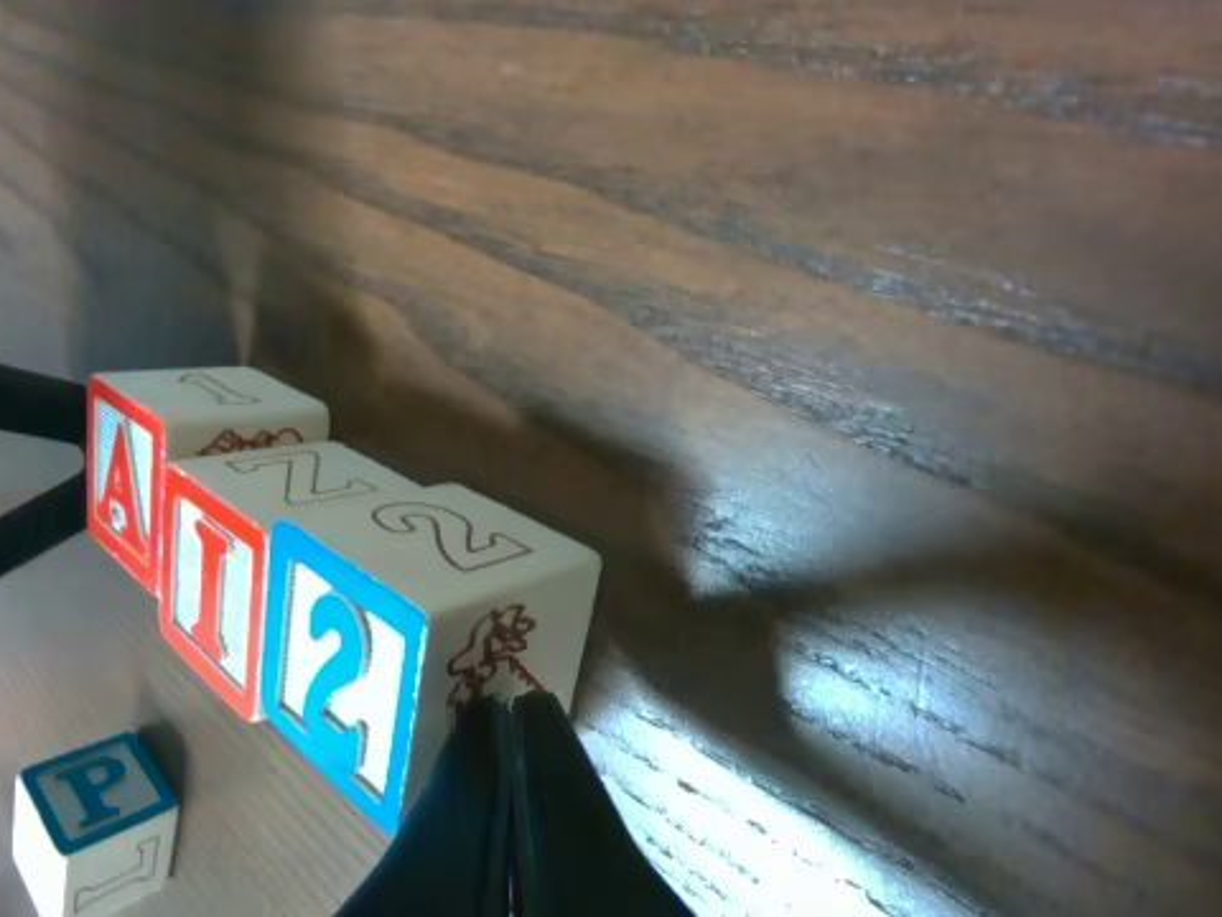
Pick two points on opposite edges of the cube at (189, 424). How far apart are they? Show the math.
Physical size: about 3.8 cm
Edges: (89, 517), (248, 370)
Size in pixels = sqrt((248 - 89)^2 + (517 - 370)^2) = 217 px
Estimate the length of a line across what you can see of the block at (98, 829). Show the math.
Physical size: about 4.4 cm
Edges: (14, 860), (176, 801)
Size in pixels = sqrt((176 - 14)^2 + (860 - 801)^2) = 172 px
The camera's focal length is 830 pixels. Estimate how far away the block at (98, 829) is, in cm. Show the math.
Depth = focal length * physical size / size in pixels = 830 * 4.4 / 172 = 21.2 cm
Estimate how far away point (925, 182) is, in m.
0.075
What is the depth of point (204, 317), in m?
0.169
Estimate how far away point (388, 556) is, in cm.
9.5
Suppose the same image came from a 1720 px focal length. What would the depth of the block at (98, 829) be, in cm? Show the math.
Depth = focal length * physical size / size in pixels = 1720 * 4.4 / 172 = 44.0 cm
